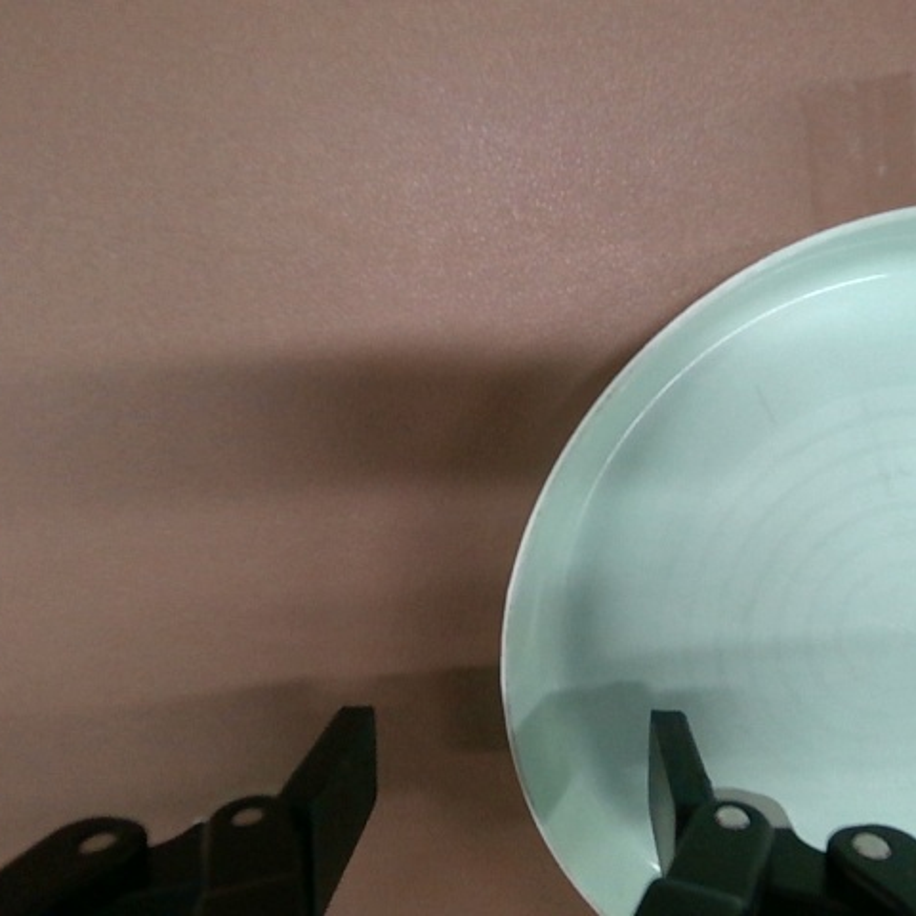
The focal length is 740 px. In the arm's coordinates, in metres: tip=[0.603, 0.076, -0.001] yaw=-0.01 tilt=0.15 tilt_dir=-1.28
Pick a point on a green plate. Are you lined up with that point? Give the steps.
Green plate: at (876, 573)
Going straight down, the gripper lands at: (511, 745)
Error right in the image ≈ 0.084 m
Error up in the image ≈ 0.036 m
Image right, in the arm's axes = (cos(yaw), sin(yaw)) = (cos(-0.01), sin(-0.01)) = (1.000, -0.010)
Image up, in the arm's axes = (-sin(yaw), cos(yaw)) = (0.010, 1.000)
Move = error right × image right + error up × image up = 0.084 × (1.000, -0.010) + 0.036 × (0.010, 1.000) = (0.084, 0.035) m
Target = tip + move = (0.603, 0.076) + (0.084, 0.035) = (0.687, 0.111) m
Distance to move = √(0.084² + 0.035²) = 0.091 m
Lined up (within 0.02 m)? 0.091 ≥ 0.02, so no
